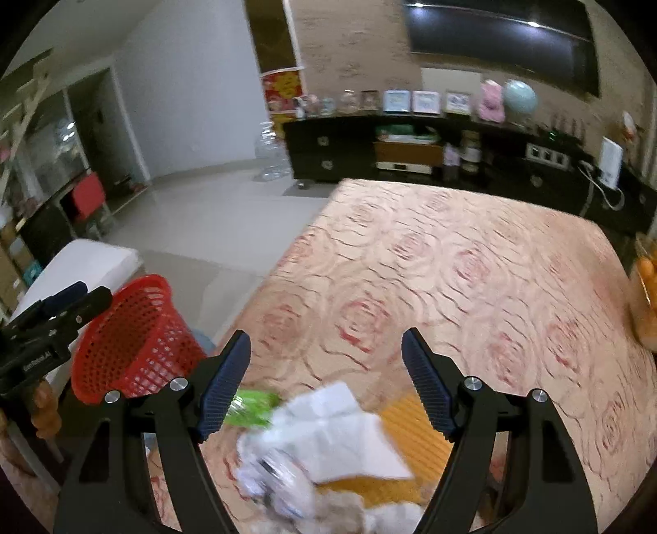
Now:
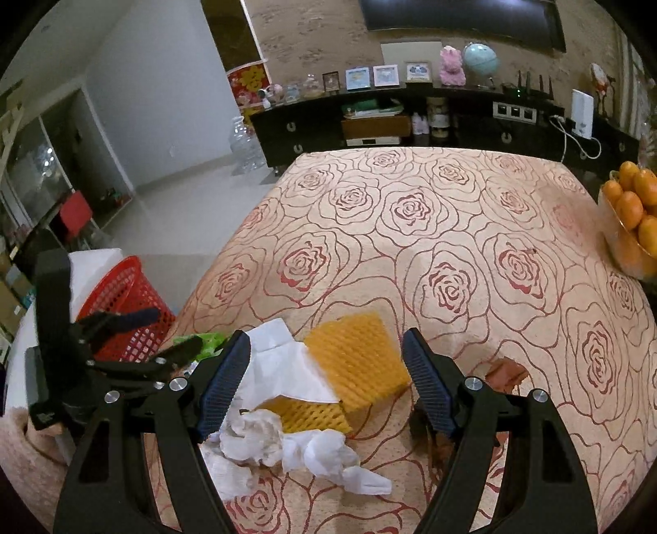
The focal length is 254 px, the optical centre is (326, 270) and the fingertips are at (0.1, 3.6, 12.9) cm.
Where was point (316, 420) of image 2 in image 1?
[391, 493]
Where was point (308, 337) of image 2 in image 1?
[377, 408]
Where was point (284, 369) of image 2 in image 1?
[354, 441]
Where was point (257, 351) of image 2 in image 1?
[320, 418]
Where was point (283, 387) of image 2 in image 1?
[355, 461]
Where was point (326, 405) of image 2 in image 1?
[402, 481]
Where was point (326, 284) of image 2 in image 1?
[391, 347]
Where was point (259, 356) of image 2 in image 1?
[322, 423]
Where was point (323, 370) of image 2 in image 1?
[397, 446]
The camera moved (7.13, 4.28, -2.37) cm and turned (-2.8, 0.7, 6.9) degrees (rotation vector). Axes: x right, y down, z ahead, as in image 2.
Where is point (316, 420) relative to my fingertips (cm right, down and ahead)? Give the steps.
Same point in image 1: (391, 493)
Lens distortion: too large to triangulate
Depth ~ 15.9 cm
Right of the camera ~ -0.7 cm
Down from the camera ~ 10.7 cm
Offset = (right, down, depth) - fingertips = (-0.7, 10.7, 15.9) - (0.1, 3.6, 12.9) = (-0.8, 7.1, 3.0) cm
Between the fingers? no
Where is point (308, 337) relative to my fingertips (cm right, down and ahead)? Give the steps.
Same point in image 1: (377, 408)
Lens distortion: too large to triangulate
Depth ~ 20.8 cm
Right of the camera = (x - centre x) * depth / focal length = (308 - 326) * 20.8 / 254 = -1.5 cm
Down from the camera = (y - centre y) * depth / focal length = (337 - 270) * 20.8 / 254 = 5.5 cm
Offset = (right, down, depth) - fingertips = (-1.5, 5.5, 20.8) - (0.1, 3.6, 12.9) = (-1.6, 1.9, 7.9) cm
Between the fingers? no
